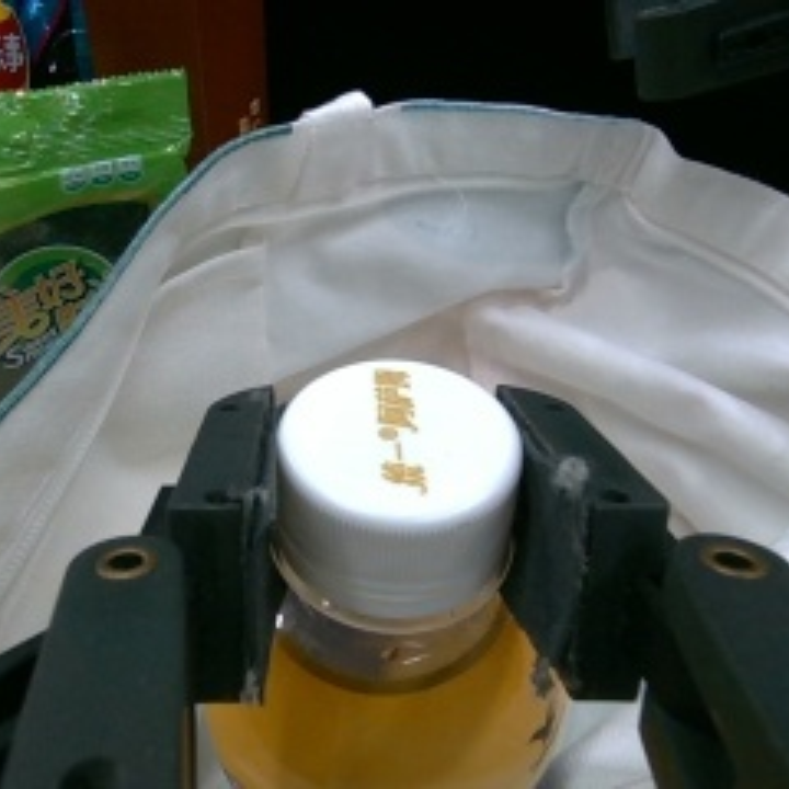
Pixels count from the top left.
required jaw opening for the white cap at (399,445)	2.7 centimetres
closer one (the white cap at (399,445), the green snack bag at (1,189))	The white cap
